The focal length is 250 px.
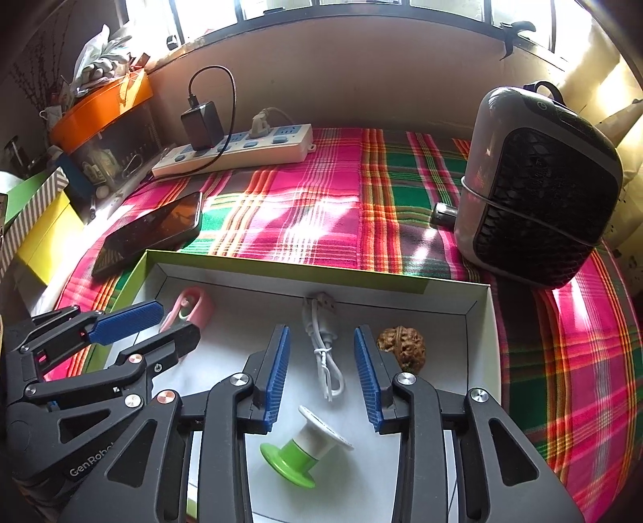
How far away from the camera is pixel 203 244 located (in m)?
0.208

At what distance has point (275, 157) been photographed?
27.7cm

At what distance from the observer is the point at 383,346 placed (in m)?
0.118

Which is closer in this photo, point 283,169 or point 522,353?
point 522,353

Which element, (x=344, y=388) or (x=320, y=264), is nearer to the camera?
(x=344, y=388)

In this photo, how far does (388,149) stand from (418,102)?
0.137 m

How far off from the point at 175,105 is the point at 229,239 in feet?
1.441

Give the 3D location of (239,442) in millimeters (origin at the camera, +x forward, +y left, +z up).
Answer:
(55, 23, -49)

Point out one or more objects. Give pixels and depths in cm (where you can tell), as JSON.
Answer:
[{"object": "white cable", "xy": [324, 346]}, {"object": "walnut", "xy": [402, 348], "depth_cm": 11.2}, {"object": "pink clip", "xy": [193, 308], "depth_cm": 15.0}, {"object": "black phone", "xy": [149, 233], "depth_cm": 21.9}, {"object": "grey heater", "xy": [539, 189]}, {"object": "white power strip", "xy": [237, 149], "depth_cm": 27.9}]

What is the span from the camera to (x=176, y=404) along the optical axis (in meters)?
0.062

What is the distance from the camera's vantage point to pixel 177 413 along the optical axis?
0.060 metres

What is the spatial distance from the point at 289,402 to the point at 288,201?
178 mm

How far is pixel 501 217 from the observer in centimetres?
11.8

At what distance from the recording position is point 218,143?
30.9 centimetres

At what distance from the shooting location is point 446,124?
1.063ft

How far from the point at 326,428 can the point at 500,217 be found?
5.79 inches

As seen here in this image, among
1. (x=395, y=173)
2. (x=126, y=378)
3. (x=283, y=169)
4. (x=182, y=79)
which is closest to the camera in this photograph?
(x=126, y=378)

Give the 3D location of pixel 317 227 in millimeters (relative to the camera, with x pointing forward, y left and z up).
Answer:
(205, 2, 35)
